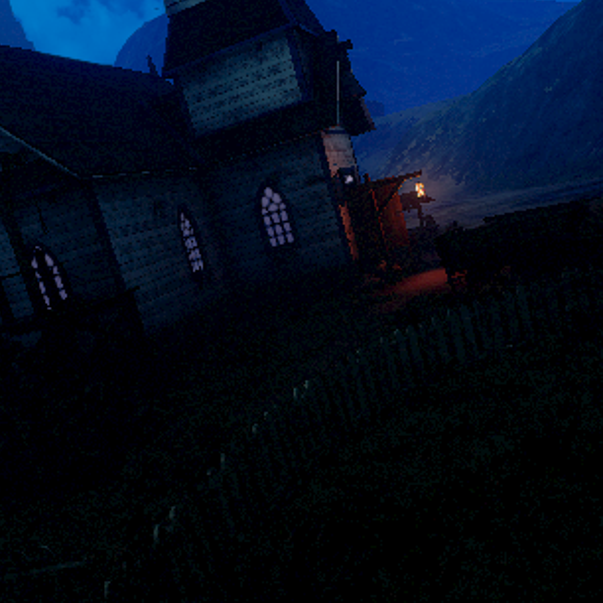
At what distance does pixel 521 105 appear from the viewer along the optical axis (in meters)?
56.4

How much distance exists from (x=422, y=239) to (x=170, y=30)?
12.1 metres

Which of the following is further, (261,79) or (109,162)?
(261,79)

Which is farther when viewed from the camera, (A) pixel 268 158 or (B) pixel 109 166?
(A) pixel 268 158

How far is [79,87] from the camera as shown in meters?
20.1

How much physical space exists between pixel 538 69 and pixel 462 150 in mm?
9401

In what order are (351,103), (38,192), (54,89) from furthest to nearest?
(351,103) → (54,89) → (38,192)

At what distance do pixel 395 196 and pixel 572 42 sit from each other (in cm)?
4523

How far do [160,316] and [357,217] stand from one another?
744cm

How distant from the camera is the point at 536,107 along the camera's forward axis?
54001mm

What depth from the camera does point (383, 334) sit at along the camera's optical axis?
13278mm

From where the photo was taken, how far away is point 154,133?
1968cm

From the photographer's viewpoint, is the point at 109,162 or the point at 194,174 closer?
the point at 109,162

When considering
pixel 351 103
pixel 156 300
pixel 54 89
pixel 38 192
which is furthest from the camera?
pixel 351 103

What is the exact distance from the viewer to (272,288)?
2042cm

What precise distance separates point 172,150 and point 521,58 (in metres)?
56.5

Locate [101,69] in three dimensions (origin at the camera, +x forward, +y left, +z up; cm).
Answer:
(2417, 762, 881)

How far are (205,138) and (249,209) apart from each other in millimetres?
2546

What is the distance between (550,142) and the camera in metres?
49.8

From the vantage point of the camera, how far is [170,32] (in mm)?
19539

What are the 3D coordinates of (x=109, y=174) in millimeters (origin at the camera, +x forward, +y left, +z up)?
(14535, 4428, 2931)

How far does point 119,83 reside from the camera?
23.5 meters

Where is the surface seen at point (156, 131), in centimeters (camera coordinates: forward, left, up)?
(2002, 458, 539)
